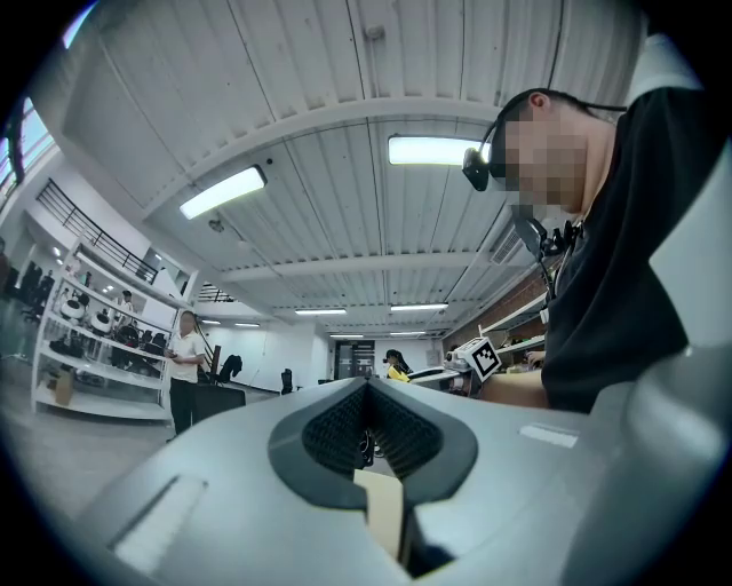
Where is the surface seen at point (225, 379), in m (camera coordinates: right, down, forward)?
(-3.734, 2.365, 3.590)

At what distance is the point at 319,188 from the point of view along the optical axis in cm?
160.8

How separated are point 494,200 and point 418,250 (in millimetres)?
1220

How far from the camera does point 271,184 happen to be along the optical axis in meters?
1.514

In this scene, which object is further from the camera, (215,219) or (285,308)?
(285,308)

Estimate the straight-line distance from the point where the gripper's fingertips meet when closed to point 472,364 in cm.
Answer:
28.2

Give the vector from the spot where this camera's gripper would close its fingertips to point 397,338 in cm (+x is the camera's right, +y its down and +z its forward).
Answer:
(102.0, 140.9, 513.3)

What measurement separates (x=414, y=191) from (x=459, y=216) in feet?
2.247

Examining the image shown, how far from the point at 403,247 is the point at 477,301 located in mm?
3077

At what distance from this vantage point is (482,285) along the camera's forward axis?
337.8 cm

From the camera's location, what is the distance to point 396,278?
3.232 meters

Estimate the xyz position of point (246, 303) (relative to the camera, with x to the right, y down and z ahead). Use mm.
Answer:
(-2988, 308, 3852)

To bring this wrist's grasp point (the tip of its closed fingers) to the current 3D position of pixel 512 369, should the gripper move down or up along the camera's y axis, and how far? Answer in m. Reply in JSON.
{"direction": "down", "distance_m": 1.155}

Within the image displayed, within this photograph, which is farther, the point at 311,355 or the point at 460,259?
the point at 311,355

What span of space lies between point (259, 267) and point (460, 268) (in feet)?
12.089

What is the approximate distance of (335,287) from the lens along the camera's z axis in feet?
11.966

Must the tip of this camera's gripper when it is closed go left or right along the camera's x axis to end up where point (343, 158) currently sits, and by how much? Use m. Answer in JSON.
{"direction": "left", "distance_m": 0.197}

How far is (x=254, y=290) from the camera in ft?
12.391

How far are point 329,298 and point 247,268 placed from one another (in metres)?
1.949

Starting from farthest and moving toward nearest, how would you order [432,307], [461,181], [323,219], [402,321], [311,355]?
[402,321] > [311,355] > [432,307] > [323,219] > [461,181]

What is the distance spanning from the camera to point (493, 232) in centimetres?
198.1

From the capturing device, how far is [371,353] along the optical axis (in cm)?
509.3

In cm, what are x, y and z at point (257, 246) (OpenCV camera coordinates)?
(-168.7, -71.4, 242.4)

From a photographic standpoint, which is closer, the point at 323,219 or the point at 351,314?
the point at 323,219

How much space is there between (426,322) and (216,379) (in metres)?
6.271

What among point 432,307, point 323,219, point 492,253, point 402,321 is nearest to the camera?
point 323,219

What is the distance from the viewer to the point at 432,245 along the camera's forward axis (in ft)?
7.733
